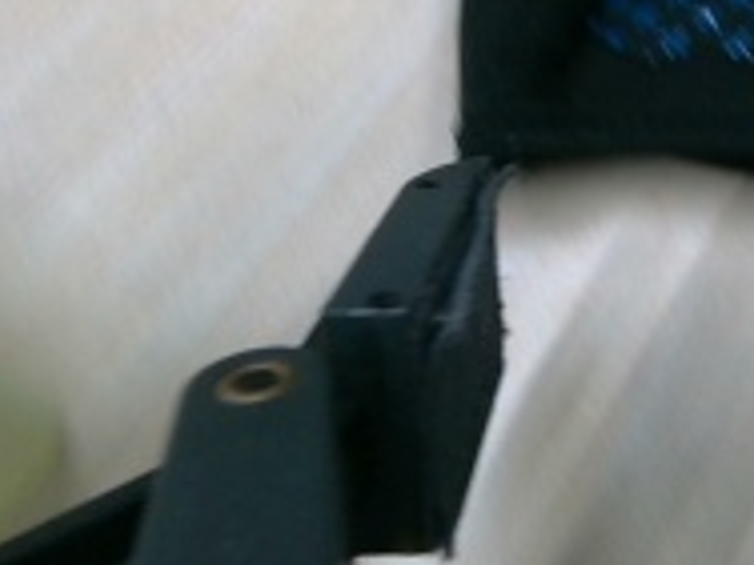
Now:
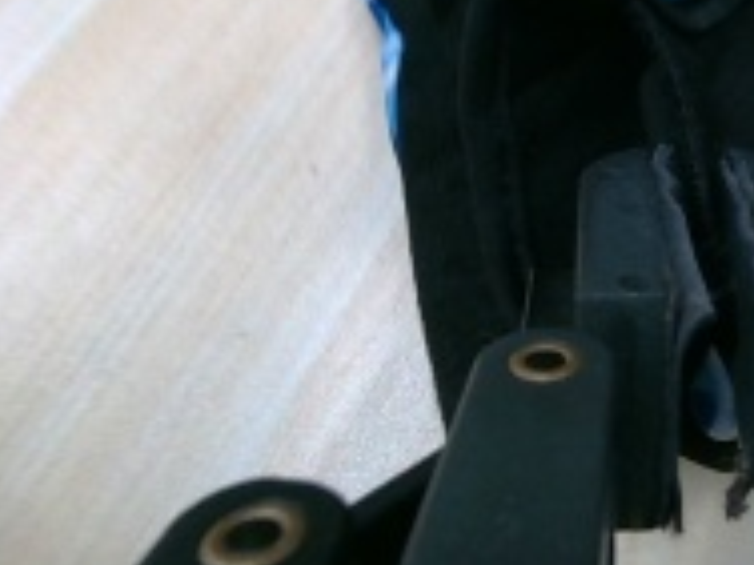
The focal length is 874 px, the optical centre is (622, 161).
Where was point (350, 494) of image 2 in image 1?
hidden
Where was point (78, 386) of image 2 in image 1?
[140, 134]
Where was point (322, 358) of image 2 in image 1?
[374, 128]
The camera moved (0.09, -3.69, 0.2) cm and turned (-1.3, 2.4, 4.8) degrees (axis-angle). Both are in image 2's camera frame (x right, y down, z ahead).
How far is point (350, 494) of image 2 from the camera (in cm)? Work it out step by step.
In image 1: hidden, so can't triangulate
Estimated depth ≈ 13.0 cm
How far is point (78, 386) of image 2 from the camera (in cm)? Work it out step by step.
In image 1: (140, 134)
Lens distortion: small
With the camera's turn undone = (140, 134) rotated by (1.3, -2.4, -4.8) degrees = (89, 156)
Disparity in y = 156 − 386 = -230 px
Pixels from centre = 156 − 161 = -5 px
Depth = (focal length × move down − pixels from centre × move ahead) ÷ disparity = (874 × (-3.69) − (-5) × 0.2) ÷ (-230) = (-3225.06 − (-1)) ÷ (-230) = -3224.06 ÷ (-230) = 14.0 cm
